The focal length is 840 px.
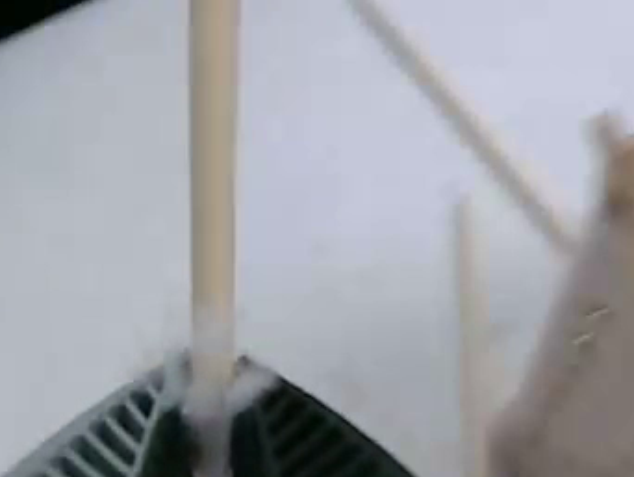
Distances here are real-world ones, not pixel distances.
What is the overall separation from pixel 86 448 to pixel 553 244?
0.279 m

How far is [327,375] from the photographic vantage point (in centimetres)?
33.0

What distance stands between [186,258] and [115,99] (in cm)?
10.3

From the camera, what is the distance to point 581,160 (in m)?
0.372

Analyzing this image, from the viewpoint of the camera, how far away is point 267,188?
37.8 cm

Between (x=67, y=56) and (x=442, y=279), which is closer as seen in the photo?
(x=442, y=279)

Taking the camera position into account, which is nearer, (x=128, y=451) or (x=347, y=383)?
(x=128, y=451)

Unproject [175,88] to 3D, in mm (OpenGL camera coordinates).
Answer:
(-71, 75, -413)

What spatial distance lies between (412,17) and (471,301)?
0.158 meters

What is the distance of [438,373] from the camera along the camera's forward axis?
0.327 metres

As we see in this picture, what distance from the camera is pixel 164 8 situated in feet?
1.442

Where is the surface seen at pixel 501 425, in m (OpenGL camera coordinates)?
(0.067, -0.069, -0.313)

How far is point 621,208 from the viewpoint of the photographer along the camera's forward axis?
0.175 meters

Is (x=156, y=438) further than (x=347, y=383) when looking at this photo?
No

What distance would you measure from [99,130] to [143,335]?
0.378 feet

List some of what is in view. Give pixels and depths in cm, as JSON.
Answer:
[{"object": "basket", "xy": [623, 438], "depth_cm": 21.7}]

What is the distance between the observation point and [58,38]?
0.438 metres

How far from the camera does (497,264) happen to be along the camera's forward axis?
350 millimetres
